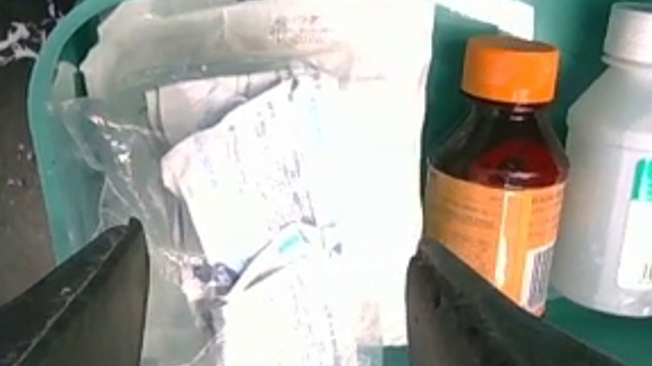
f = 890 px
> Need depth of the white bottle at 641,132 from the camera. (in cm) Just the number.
27.9
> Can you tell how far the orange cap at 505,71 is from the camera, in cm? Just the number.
27.1
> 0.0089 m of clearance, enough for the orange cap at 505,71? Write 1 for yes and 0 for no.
0
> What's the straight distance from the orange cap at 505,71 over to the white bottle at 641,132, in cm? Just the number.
4.9
